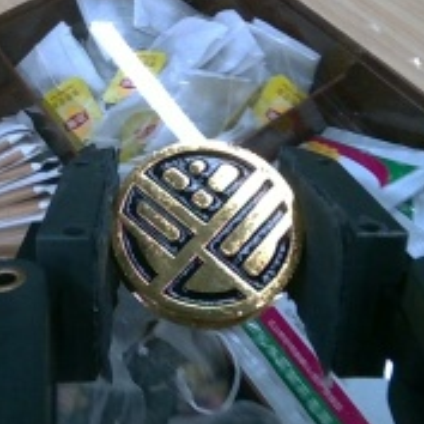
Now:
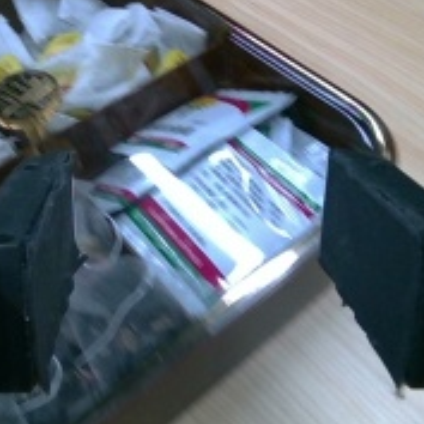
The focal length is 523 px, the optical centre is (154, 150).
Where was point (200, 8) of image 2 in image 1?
[315, 26]
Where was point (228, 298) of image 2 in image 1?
out of view
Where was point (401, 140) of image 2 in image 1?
out of view
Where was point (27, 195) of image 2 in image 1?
on the gripper
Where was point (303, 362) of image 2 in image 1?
out of view
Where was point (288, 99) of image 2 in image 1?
out of view
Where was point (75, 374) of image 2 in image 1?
out of view
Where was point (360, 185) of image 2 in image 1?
on the gripper
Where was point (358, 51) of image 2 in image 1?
out of view
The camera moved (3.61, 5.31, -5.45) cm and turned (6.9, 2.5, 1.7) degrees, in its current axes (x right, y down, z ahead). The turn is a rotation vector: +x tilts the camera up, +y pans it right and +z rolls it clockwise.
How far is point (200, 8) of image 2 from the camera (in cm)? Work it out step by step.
In image 1: (315, 26)
Lens distortion: small
Without the rotation = (315, 26) rotated by (-6.9, -2.5, -1.7) degrees = (285, 88)
Shift in x = 285 - 200 = 85 px
Pixels from centre = 285 - 154 = 131 px
Depth = (focal length * move right - pixels from centre * move ahead) / shift = (523 * 3.61 - 131 * (-5.45)) / 85 = (1888.03 - (-713.95)) / 85 = 2601.98 / 85 = 30.6 cm
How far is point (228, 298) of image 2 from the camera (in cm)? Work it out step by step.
In image 1: out of view, so can't triangulate
Depth: about 18.5 cm
